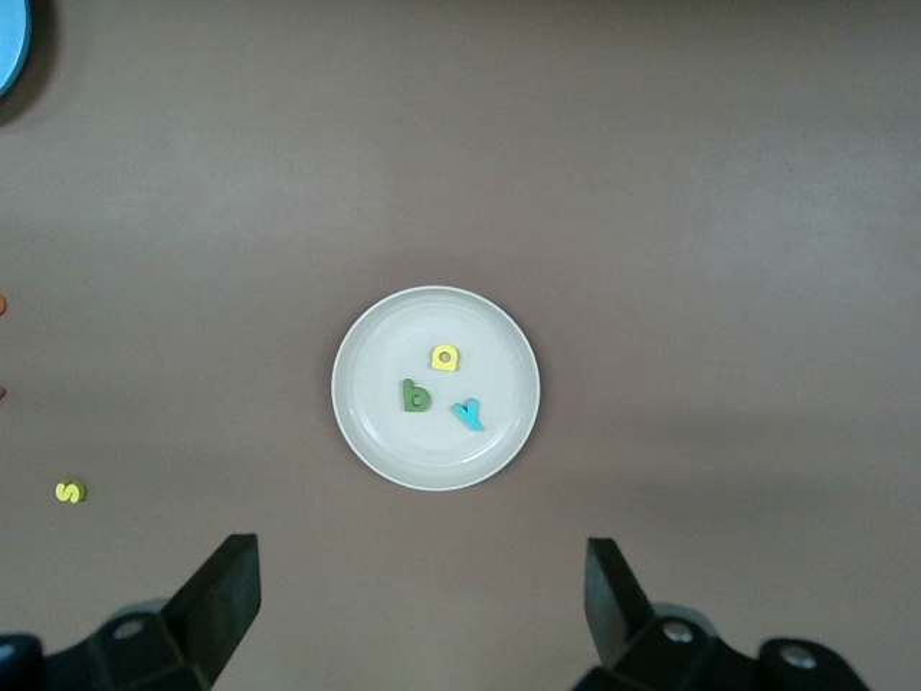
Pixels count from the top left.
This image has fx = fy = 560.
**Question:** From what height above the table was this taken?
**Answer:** ~547 mm

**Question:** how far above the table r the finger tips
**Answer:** ~391 mm

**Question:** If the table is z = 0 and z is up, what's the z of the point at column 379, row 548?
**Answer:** ~0 mm

